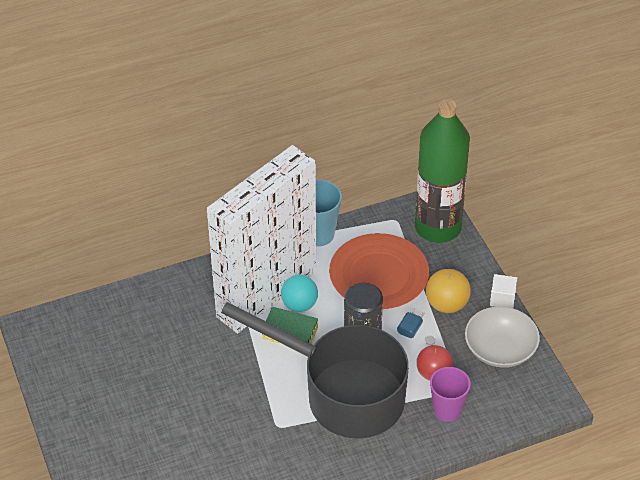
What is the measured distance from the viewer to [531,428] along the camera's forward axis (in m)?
2.638

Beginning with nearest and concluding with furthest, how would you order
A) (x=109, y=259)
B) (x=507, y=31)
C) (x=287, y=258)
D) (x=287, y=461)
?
(x=287, y=461) < (x=287, y=258) < (x=109, y=259) < (x=507, y=31)

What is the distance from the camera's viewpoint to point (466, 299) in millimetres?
2769

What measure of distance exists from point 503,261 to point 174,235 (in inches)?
34.33

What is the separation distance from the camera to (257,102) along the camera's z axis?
177.22 inches

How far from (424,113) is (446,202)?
1664mm

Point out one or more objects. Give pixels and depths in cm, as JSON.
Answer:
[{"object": "sponge", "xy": [293, 324], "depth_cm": 275.2}, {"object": "pot", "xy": [346, 375], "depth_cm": 270.7}]

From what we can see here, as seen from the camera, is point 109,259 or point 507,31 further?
point 507,31

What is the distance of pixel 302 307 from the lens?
109.03 inches

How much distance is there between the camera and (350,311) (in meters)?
2.666

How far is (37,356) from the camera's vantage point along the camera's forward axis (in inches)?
108.01

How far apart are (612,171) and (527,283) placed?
1.581ft

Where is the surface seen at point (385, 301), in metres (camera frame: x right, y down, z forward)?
(0.117, 0.110, 2.806)

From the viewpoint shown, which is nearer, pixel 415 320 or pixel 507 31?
pixel 415 320

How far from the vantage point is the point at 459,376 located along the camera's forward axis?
2.630m

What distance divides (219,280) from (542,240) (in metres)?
1.634

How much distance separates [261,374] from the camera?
2.715 metres

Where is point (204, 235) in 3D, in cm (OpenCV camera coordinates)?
(-30.7, -1.2, 416.4)
